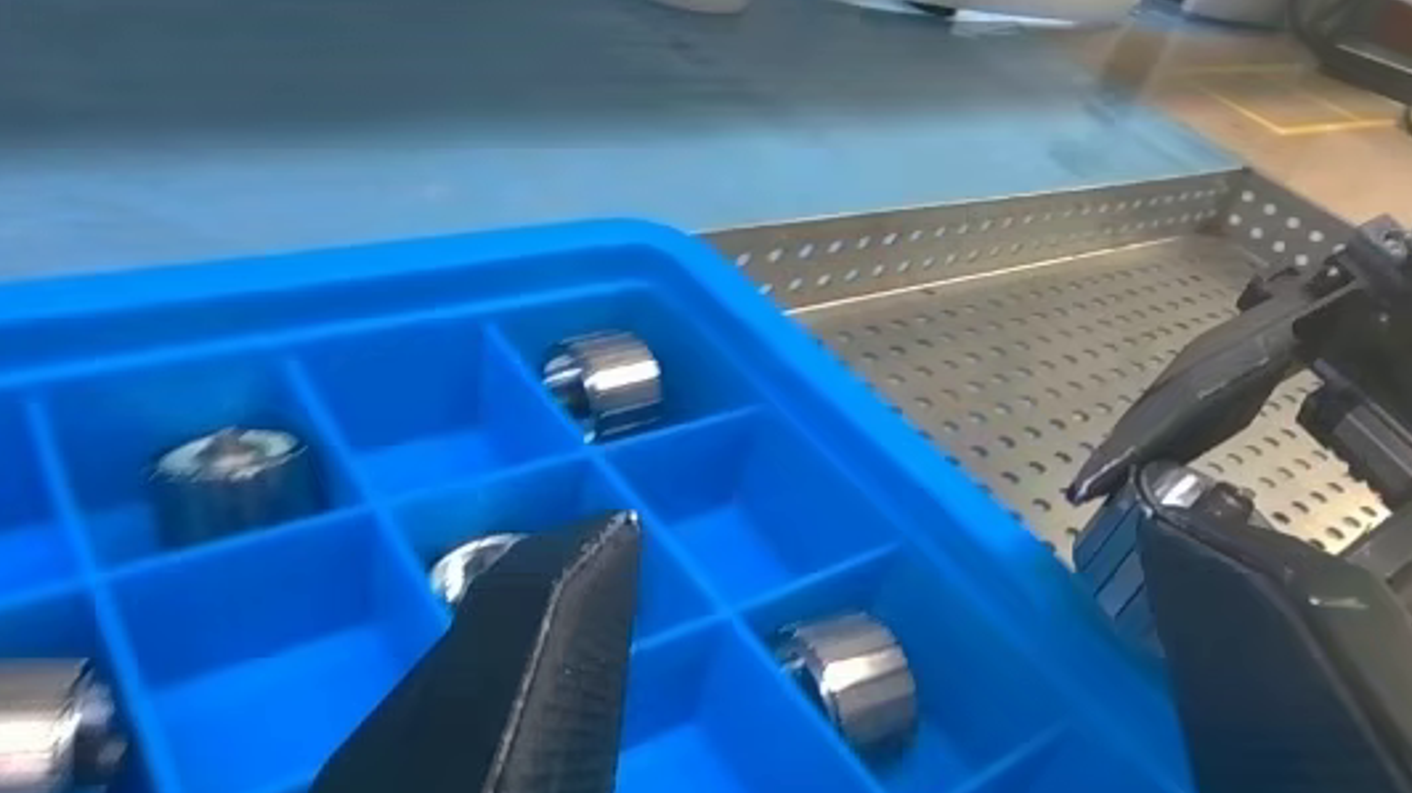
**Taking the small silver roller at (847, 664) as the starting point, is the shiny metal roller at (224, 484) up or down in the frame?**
up

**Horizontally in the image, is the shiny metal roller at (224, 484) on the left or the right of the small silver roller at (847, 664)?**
left

